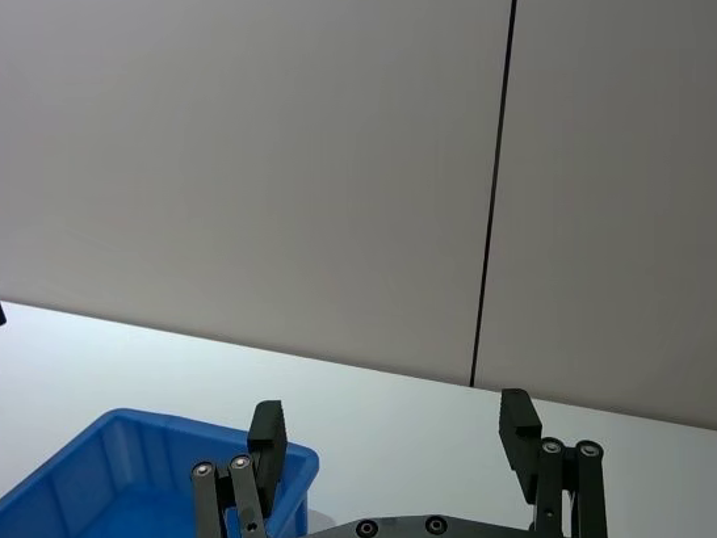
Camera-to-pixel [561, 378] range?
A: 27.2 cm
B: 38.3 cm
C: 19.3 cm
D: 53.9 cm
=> D: 53.9 cm
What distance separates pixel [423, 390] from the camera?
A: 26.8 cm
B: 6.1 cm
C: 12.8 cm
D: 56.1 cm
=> D: 56.1 cm
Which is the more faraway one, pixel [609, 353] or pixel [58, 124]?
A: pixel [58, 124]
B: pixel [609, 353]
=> A: pixel [58, 124]
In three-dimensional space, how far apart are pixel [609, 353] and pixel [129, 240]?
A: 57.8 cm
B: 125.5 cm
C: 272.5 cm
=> A: 57.8 cm
